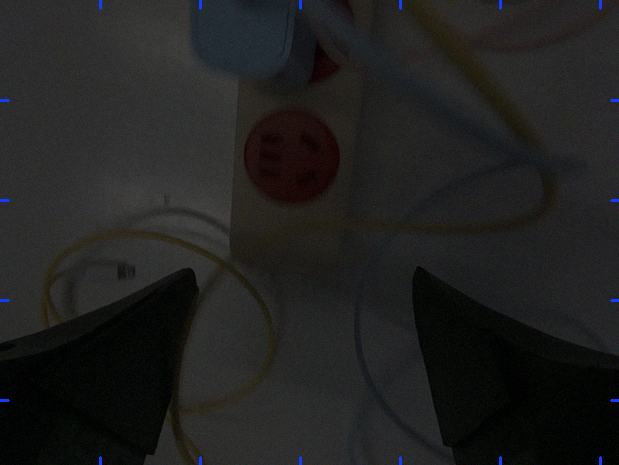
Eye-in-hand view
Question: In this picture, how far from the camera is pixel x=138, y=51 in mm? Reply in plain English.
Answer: The distance between the lens and pixel x=138, y=51 is 168 millimeters.

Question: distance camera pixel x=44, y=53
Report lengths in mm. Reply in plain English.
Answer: From where the picture was taken, pixel x=44, y=53 is about 171 millimeters away.

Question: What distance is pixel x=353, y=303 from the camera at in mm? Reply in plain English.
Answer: The estimated depth of pixel x=353, y=303 from the camera is 193 millimeters.

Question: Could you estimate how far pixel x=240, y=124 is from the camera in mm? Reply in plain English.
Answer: The camera is separated from pixel x=240, y=124 by 158 millimeters.

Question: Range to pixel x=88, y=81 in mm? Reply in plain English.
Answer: Measured from the camera, pixel x=88, y=81 is 173 millimeters away.

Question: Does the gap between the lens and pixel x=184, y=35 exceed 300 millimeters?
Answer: no

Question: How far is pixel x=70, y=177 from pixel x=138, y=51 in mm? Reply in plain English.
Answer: The distance separating pixel x=70, y=177 and pixel x=138, y=51 is roughly 68 millimeters.

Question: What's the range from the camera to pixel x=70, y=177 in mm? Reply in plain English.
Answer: Measured from the camera, pixel x=70, y=177 is 186 millimeters away.

